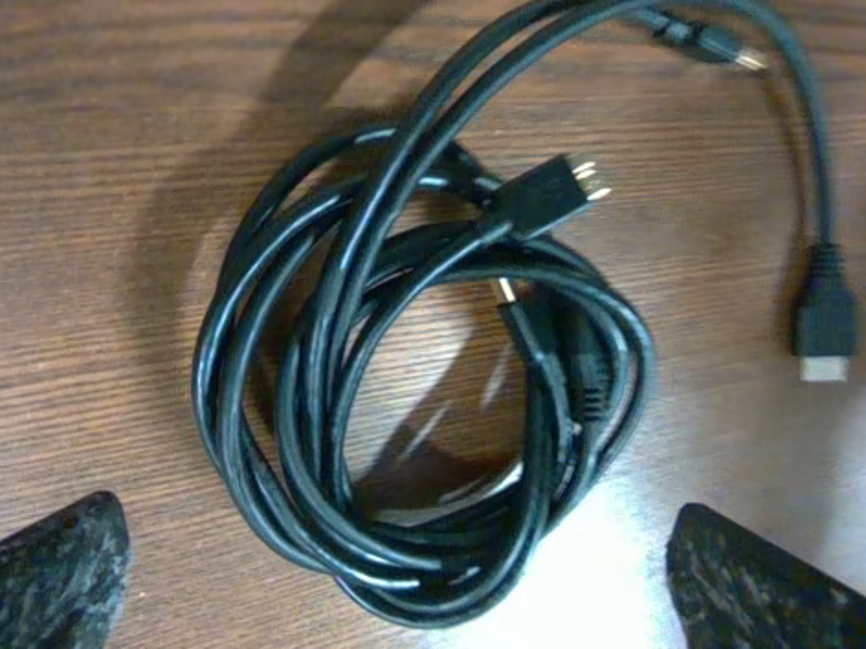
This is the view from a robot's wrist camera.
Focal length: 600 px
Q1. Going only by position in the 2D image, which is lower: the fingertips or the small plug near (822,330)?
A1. the fingertips

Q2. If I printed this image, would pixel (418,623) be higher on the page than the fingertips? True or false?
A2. false

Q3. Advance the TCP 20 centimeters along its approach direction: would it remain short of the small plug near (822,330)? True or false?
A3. false

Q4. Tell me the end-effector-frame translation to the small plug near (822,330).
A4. 15.5 centimeters right, 2.9 centimeters down, 12.7 centimeters forward

